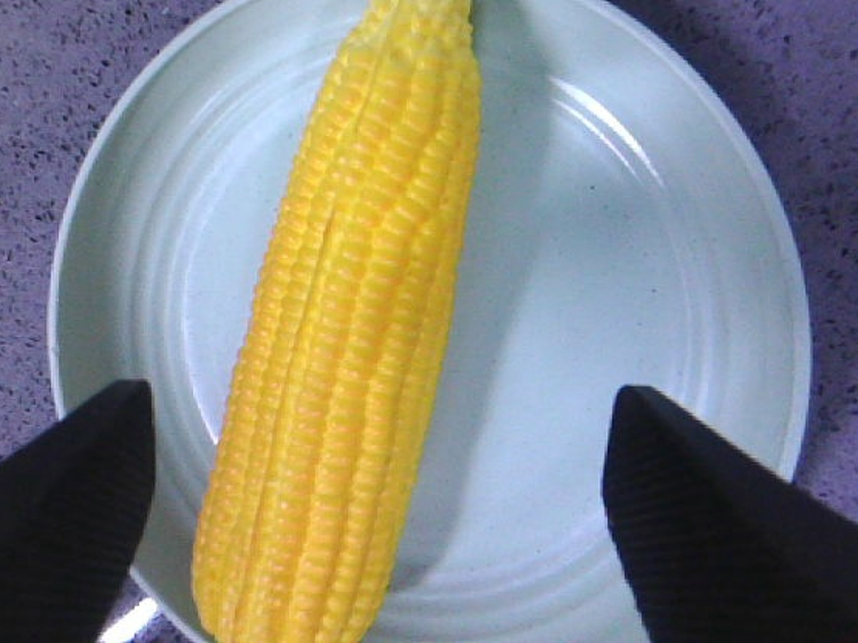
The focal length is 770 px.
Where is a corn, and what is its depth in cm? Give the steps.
Location: (343, 350)
Edge pixels: (264, 261), (451, 305)
Apparent size = √((451 - 264)² + (305 - 261)²) = 192 px
Real size ≈ 4.3 cm
Depth = focal length × real size / apparent size = 770 × 4.3 / 192 = 17.2 cm
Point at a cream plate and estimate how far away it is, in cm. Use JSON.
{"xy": [631, 257], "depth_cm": 19.0}
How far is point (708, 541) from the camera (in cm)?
8.4
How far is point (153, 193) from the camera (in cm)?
21.5
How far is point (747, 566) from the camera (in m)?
0.076
